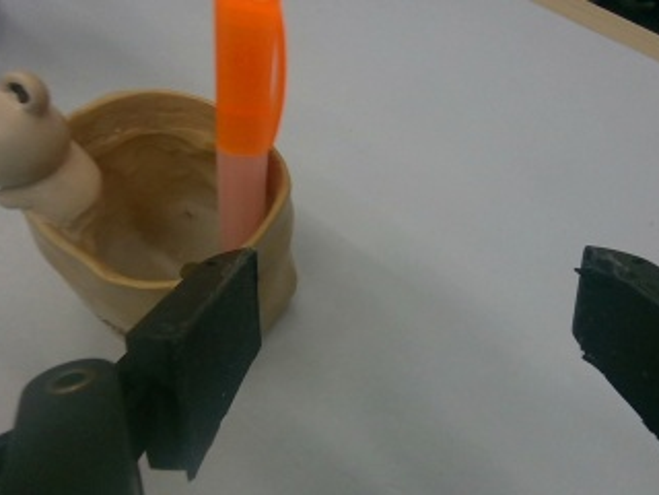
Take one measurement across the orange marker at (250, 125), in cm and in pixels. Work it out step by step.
Physical size: about 1.6 cm
Edge pixels: (217, 125), (279, 125)
Size in the image = 279 - 217 = 62 px
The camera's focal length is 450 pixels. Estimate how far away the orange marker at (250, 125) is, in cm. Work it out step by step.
Depth = focal length * physical size / size in the image = 450 * 1.6 / 62 = 11.6 cm
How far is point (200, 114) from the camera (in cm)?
14.9
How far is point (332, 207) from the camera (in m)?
0.23
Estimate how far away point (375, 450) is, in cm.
16.7
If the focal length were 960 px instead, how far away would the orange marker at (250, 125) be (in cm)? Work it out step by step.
Depth = focal length * physical size / size in the image = 960 * 1.6 / 62 = 24.8 cm
